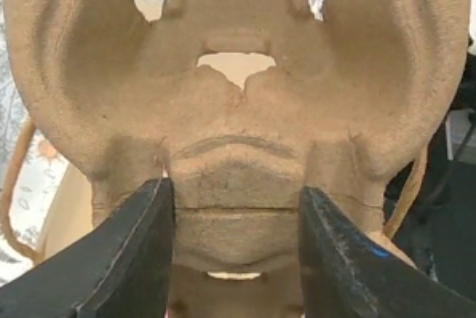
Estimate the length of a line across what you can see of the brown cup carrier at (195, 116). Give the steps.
True size ≈ 9.5 cm
Edges: (32, 116), (441, 116)
Size in the image = 441 - 32 = 409 px
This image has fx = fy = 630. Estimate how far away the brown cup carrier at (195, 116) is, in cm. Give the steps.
Depth = focal length × true size / size in the image = 630 × 9.5 / 409 = 14.6 cm
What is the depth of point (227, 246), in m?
0.151
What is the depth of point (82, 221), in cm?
52.7
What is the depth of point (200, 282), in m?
0.180
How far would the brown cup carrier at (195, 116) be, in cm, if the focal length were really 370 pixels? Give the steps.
Depth = focal length × true size / size in the image = 370 × 9.5 / 409 = 8.6 cm
